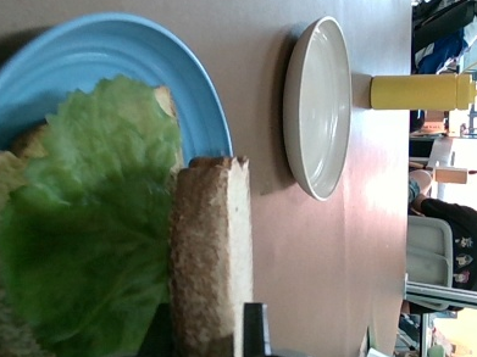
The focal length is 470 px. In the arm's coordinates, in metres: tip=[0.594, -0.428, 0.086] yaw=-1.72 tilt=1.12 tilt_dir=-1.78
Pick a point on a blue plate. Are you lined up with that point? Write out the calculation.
Blue plate: pixel (90, 49)
Where the gripper would land if it went straight down: (134, 312)
Offset right in the picture ≈ 0.038 m, after correcting for the viewing angle (in raw pixels, the point is left of the landing spot)
Offset up in the picture ≈ 0.102 m
Picture right, in the arm's axes = (cos(yaw), sin(yaw)) = (cos(-1.72), sin(-1.72)) = (-0.149, -0.989)
Picture up, in the arm's axes = (-sin(yaw), cos(yaw)) = (0.989, -0.149)
Move = offset right · picture right + offset up · picture up = 0.038 · (-0.149, -0.989) + 0.102 · (0.989, -0.149) = (0.095, -0.053) m
New position = tip + move = (0.594, -0.428) + (0.095, -0.053) = (0.689, -0.481) m
Distance to move = √(0.095² + (-0.053)²) = 0.109 m
Lined up (within 0.02 m)? 0.109 ≥ 0.02, so no
